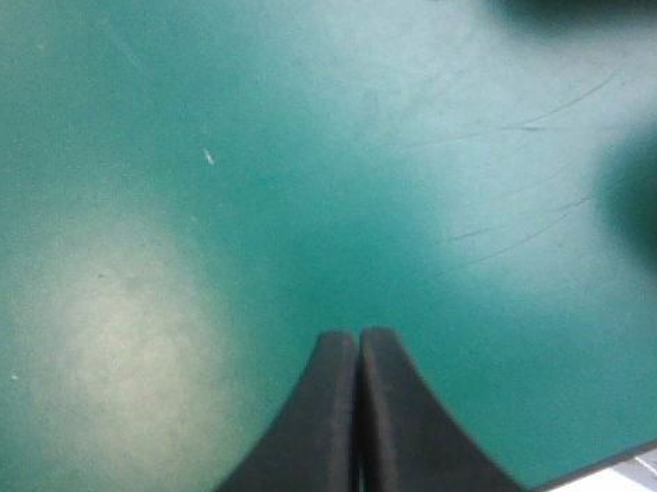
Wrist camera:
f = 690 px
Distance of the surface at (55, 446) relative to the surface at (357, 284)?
9.5 centimeters
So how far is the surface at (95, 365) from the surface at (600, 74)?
15.7 centimeters
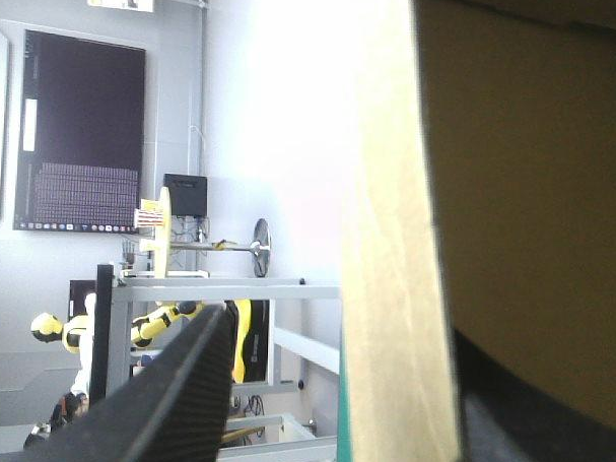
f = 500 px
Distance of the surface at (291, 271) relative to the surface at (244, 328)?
65.4 centimeters
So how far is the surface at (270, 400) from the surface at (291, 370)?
53.1 centimeters
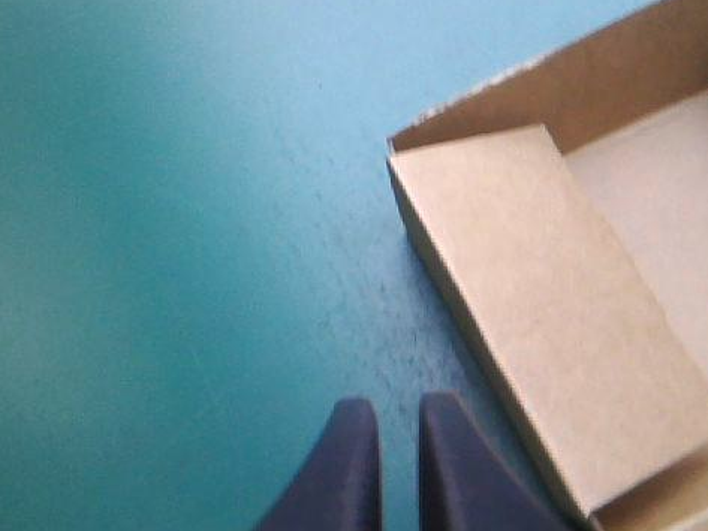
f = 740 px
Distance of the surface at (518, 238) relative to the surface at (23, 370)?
30.4 centimeters
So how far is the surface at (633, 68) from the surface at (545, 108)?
4.9 centimeters
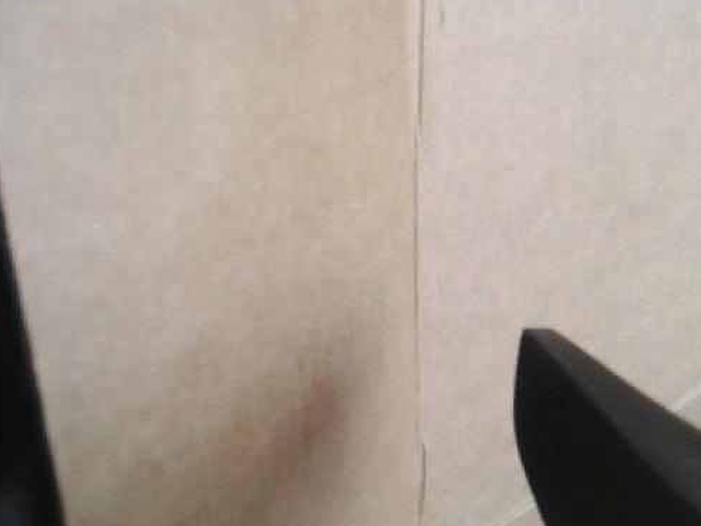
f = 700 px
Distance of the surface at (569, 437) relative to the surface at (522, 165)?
9.5 centimeters
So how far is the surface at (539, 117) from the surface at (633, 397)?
10.1 centimeters
